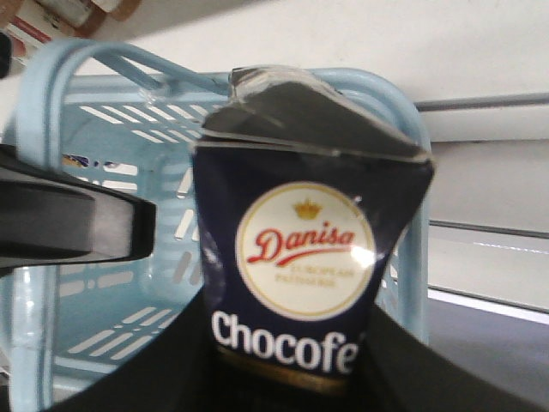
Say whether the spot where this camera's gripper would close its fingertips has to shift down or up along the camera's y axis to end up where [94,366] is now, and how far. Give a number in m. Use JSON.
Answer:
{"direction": "down", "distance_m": 0.084}

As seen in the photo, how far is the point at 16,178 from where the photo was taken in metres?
0.143

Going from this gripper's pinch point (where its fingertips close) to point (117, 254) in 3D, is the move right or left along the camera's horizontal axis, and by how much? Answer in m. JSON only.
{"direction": "left", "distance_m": 0.056}

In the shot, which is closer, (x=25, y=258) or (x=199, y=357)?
(x=199, y=357)

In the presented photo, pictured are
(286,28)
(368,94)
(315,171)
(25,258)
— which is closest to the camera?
(315,171)

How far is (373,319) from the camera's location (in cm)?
8.5

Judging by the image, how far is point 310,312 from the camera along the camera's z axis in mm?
76

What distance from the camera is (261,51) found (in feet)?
1.483

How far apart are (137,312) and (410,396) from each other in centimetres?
34.7

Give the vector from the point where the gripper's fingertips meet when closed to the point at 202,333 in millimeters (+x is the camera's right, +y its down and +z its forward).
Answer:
(-14, -3, -39)

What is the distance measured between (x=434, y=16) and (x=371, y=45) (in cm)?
5.3

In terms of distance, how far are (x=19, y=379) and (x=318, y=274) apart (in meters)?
0.155

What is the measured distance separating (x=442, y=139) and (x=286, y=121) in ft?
0.882

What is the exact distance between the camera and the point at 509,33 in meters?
0.288

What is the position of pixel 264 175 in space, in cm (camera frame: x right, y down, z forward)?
(-0.2, -0.3, 7.1)

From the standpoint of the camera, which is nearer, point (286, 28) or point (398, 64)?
point (398, 64)

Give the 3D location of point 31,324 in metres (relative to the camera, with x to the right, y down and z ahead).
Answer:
(-0.094, 0.050, 0.163)

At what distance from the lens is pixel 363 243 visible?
73mm

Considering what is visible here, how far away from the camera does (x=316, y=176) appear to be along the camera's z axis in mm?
70

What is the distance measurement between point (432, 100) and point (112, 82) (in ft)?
0.711

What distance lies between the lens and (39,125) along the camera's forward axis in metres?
0.155

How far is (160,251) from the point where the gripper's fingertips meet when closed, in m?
0.299

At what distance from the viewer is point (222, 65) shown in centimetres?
48.5

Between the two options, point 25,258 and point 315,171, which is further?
point 25,258

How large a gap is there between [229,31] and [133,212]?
40.5 centimetres

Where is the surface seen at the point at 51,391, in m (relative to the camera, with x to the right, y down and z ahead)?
(-0.106, 0.094, 0.200)

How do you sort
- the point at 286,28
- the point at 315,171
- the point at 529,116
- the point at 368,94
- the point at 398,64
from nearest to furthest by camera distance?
the point at 315,171 < the point at 368,94 < the point at 529,116 < the point at 398,64 < the point at 286,28
